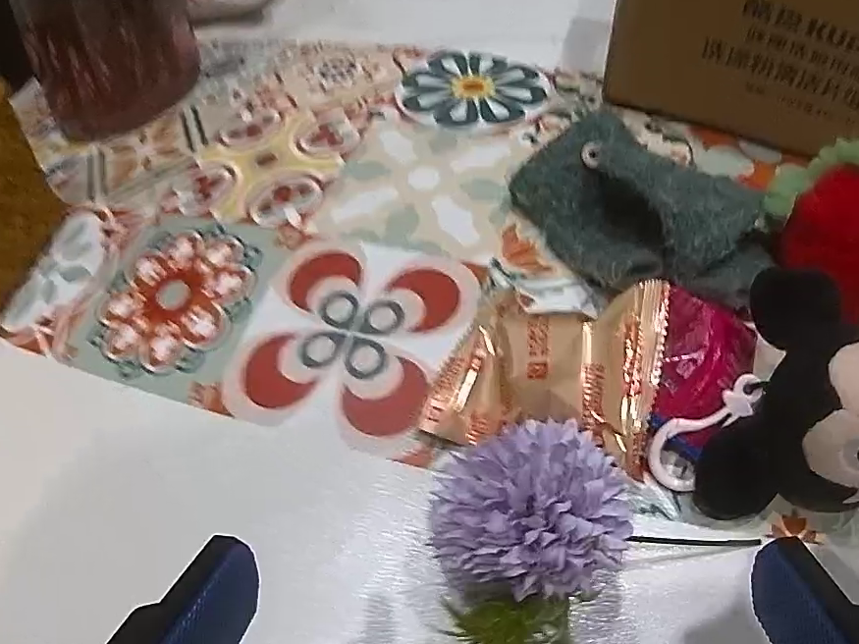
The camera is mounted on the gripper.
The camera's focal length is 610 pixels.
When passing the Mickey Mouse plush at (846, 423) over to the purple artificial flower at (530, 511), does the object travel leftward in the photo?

yes

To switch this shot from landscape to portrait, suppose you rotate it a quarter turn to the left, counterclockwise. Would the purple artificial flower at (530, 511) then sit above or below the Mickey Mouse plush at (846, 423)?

below

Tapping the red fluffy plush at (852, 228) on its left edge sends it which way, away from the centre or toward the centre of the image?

away from the centre

